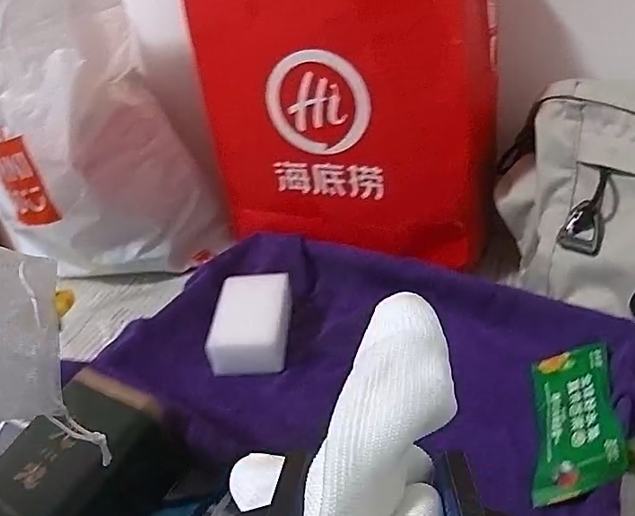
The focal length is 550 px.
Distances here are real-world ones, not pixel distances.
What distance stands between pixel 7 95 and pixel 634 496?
559 mm

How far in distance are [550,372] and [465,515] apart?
0.289 meters

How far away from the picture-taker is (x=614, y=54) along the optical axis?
1.362ft

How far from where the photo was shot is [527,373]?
0.355 meters

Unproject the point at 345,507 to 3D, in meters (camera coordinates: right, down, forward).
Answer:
(0.004, 0.042, 0.087)

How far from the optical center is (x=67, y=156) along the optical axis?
16.78 inches

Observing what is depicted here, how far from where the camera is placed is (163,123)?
0.500m

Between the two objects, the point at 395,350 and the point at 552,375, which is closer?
the point at 395,350

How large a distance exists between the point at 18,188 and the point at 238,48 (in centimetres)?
24.4

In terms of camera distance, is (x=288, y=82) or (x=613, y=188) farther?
(x=288, y=82)

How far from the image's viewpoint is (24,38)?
1.273 feet

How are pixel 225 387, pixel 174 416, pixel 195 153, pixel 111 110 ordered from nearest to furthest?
pixel 174 416
pixel 225 387
pixel 111 110
pixel 195 153

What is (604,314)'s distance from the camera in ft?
1.139

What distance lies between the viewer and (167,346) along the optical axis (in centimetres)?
39.6

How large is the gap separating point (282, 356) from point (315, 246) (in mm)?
114

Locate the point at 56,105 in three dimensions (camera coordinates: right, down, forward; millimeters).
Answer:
(-217, -131, 413)

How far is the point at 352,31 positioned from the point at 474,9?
8.7 centimetres

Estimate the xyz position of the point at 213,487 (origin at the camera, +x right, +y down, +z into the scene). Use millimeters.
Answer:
(-65, 137, 310)

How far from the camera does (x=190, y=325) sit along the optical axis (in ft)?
1.378

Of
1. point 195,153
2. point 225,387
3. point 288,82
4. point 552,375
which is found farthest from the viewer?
point 195,153

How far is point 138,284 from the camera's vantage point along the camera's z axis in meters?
0.526

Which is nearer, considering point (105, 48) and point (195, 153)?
point (105, 48)

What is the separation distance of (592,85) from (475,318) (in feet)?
0.641
